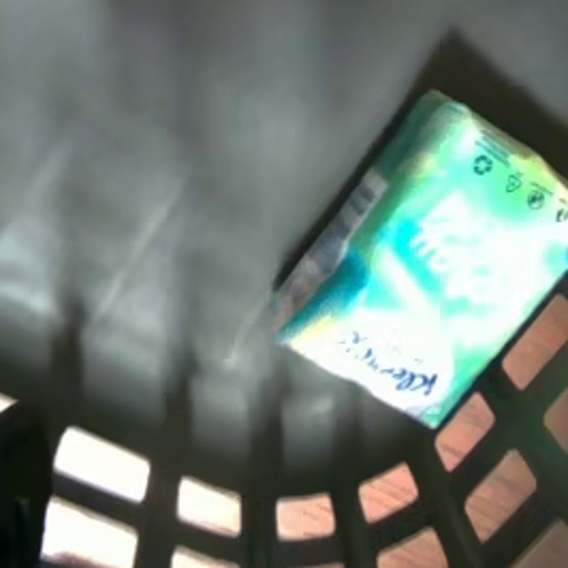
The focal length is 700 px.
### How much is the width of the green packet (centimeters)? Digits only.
7.1

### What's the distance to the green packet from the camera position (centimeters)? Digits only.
16.5

